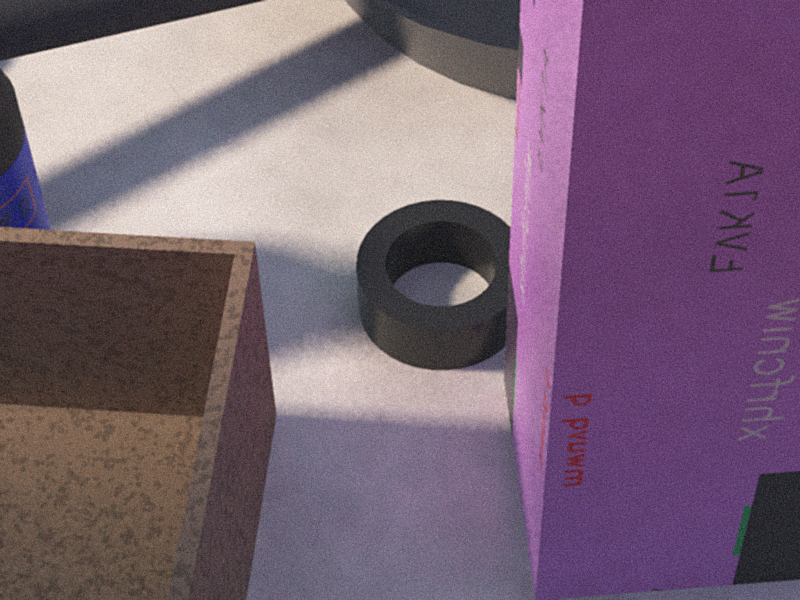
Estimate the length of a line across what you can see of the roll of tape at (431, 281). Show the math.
Actual size ≈ 5.2 cm
Opposite edges: (428, 369), (435, 200)
Apparent size = √((435 - 428)² + (369 - 200)²) = 169 px
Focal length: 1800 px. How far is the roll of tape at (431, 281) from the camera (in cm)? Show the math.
Depth = focal length · actual size / apparent size = 1800 · 5.2 / 169 = 55.4 cm
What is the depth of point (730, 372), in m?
0.40
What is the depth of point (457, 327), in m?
0.50
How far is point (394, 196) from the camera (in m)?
0.56
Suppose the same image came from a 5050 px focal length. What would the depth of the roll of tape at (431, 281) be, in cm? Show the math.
Depth = focal length · actual size / apparent size = 5050 · 5.2 / 169 = 155.4 cm
